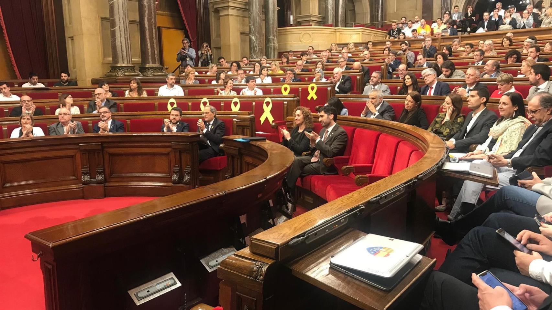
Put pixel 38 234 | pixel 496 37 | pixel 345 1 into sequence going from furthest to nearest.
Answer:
pixel 345 1 → pixel 496 37 → pixel 38 234

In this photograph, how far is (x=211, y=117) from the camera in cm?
483

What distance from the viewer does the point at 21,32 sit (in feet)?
32.6

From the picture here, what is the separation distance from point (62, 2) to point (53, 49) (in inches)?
45.1

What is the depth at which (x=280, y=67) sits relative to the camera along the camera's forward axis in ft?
31.6

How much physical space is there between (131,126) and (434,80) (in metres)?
3.71

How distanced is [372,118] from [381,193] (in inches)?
105

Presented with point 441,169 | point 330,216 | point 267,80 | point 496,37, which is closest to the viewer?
point 330,216

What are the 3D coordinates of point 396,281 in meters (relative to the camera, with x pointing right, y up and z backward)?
(0.31, -0.33, -1.08)

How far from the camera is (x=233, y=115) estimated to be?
16.4 ft

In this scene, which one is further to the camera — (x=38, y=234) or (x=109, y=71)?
(x=109, y=71)

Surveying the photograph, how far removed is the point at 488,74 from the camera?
17.7 ft

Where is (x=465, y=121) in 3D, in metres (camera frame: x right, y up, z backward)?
(1.75, 0.31, -3.88)

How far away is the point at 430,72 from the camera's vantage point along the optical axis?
16.6 feet

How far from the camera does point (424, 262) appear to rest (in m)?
1.21

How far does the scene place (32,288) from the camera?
2490mm

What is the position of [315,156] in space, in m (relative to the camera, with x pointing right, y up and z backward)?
(0.39, -0.01, -4.15)

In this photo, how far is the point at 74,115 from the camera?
195 inches

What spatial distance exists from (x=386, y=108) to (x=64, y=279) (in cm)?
388

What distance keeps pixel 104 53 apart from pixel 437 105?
7840 millimetres

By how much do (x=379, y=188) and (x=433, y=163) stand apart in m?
0.58

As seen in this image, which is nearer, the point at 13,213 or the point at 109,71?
the point at 13,213

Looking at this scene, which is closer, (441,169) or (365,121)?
(441,169)
